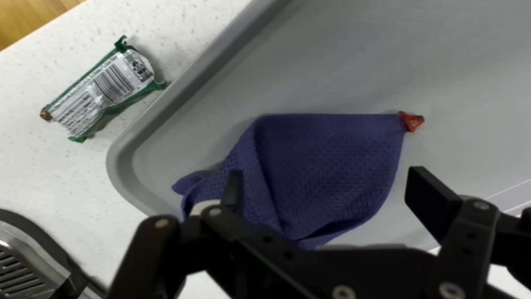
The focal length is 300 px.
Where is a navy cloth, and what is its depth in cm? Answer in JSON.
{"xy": [316, 160], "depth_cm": 25.8}
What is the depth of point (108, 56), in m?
0.24
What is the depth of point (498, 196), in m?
0.30
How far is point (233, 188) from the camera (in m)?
0.14
